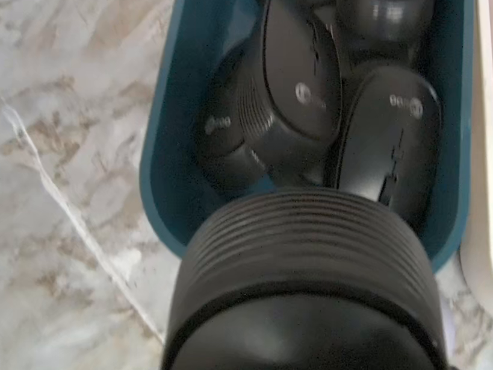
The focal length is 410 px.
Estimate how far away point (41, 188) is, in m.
0.264
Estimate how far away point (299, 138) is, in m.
0.201
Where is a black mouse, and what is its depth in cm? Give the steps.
Position in the image: (384, 158)
Edge pixels: (342, 132), (438, 155)
Apparent span = √((438 - 342)² + (155 - 132)²) = 99 px
True span ≈ 5.7 cm
Distance = focal length × true span / apparent span = 410 × 5.7 / 99 = 23.6 cm
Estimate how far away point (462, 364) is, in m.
0.243
